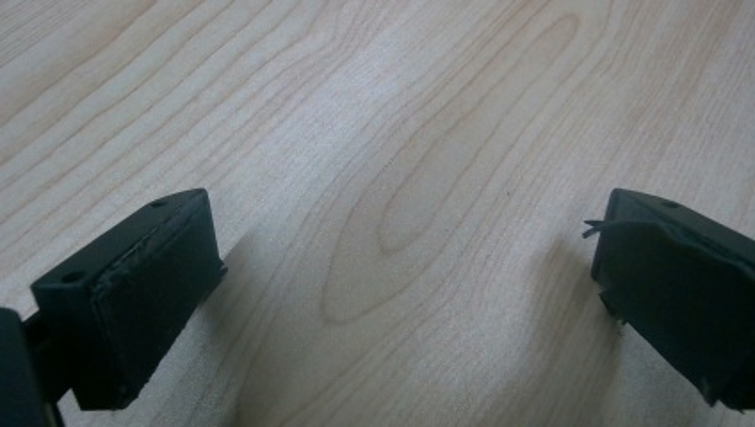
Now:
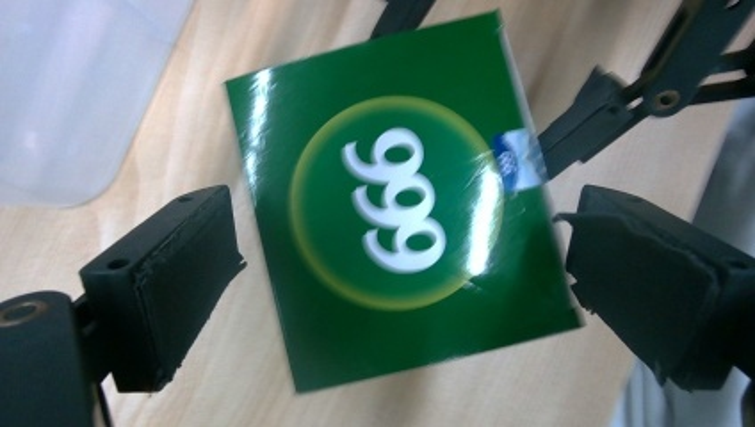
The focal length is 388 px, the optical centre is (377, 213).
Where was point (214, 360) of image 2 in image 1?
[391, 27]
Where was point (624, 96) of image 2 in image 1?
moved
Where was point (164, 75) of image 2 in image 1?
out of view
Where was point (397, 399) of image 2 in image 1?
[654, 118]
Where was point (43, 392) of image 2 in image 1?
on the gripper
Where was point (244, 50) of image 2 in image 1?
out of view
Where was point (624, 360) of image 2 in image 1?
out of view
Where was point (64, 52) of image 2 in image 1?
out of view
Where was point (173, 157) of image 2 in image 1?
out of view
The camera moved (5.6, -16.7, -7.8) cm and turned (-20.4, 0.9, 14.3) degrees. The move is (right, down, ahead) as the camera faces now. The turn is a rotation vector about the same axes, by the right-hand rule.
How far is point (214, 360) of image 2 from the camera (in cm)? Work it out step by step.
In image 1: (391, 27)
Lens distortion: small
Corrected for the turn = (391, 27) rotated by (20.4, -0.9, -14.3) degrees = (307, -183)
Shift in y = -183 - 360 = -543 px
Pixels from centre = -183 - 213 = -396 px
Depth = (focal length × move down - pixels from centre × move ahead) / shift = (388 × (-16.7) - (-396) × (-7.8)) / (-543) = (-6479.6 - 3088.8) / (-543) = -9568.4 / (-543) = 17.6 cm
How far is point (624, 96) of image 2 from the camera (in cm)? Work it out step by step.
In image 1: it moved, so can't triangulate
Depth ≈ 10.9 cm
